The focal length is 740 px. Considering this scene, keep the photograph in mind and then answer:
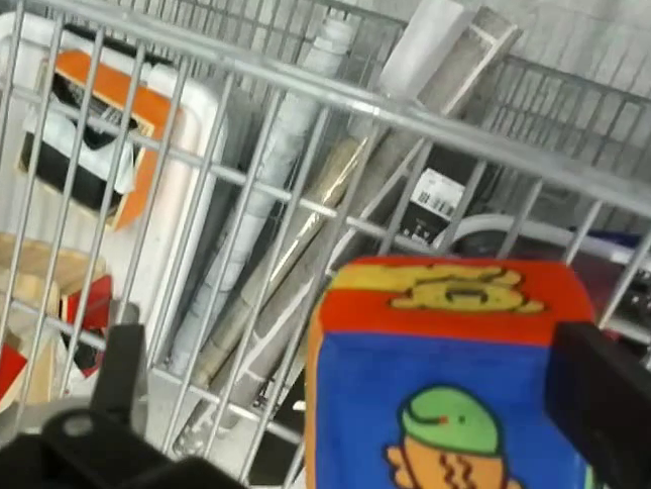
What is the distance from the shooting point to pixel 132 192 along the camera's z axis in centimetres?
73.5

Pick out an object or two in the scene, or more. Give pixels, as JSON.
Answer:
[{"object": "white bin", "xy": [170, 212]}]

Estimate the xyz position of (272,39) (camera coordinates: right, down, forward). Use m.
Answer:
(-0.075, -0.279, 1.022)

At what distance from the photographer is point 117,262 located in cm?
80.0

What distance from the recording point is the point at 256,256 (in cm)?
92.1

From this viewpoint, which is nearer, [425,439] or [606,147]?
[425,439]

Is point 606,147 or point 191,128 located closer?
point 191,128

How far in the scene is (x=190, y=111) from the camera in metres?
0.719

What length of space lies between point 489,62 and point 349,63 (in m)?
0.159

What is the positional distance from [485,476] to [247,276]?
72.5cm

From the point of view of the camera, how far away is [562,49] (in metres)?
0.968

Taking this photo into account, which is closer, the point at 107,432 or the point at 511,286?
the point at 107,432

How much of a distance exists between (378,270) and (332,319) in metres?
0.052

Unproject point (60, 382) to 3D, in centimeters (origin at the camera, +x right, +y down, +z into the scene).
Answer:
(-27.4, 14.3, 73.3)

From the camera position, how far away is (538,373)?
20.9cm

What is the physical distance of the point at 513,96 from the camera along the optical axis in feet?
3.196

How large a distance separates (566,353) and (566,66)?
880 mm

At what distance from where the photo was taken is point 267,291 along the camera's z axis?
0.910 metres
